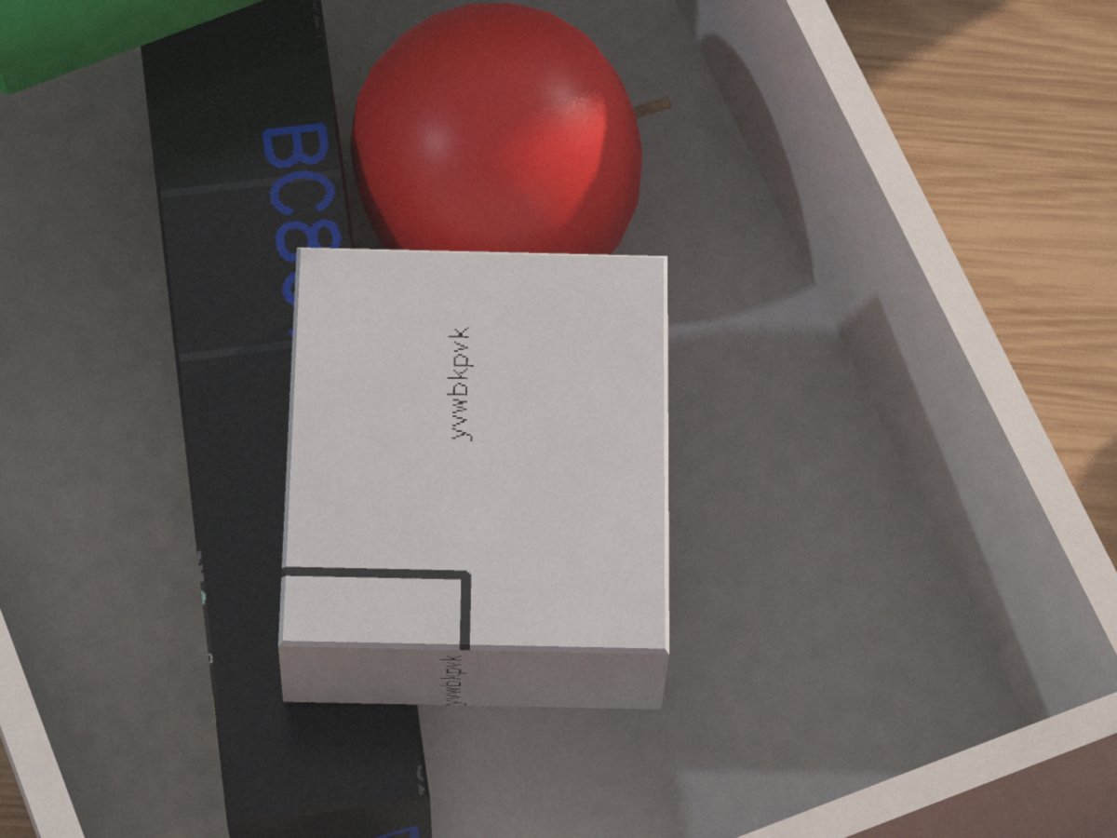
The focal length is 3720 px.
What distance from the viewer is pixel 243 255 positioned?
743 mm

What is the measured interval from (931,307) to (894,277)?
1.9cm

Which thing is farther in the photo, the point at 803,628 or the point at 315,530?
the point at 803,628

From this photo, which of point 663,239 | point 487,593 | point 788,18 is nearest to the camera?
point 487,593

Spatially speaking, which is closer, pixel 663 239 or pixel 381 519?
pixel 381 519

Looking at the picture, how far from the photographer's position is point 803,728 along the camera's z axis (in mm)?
748

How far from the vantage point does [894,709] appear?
75.0 centimetres

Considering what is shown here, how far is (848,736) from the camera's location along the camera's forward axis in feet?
2.451

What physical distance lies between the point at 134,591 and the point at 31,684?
2.8 centimetres

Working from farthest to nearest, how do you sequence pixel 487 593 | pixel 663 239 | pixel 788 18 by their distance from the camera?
pixel 663 239, pixel 788 18, pixel 487 593

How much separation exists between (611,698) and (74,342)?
15.7cm

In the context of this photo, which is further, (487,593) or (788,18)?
(788,18)

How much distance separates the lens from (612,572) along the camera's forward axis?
684 millimetres

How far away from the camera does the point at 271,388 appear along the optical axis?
73.1cm

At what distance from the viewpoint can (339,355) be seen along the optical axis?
70.3cm

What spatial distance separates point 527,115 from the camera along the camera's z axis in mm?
738

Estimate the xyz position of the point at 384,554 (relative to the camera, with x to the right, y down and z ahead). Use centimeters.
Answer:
(-3.2, 2.5, 68.4)

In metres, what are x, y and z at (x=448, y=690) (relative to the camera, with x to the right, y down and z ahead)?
(-0.021, 0.051, 0.694)

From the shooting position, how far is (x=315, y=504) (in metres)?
0.688

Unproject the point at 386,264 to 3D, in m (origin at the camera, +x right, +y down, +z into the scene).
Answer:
(-0.033, -0.029, 0.712)

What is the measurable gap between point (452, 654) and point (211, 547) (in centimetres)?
6.3

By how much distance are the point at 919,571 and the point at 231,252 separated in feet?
0.508

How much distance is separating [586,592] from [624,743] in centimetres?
7.2
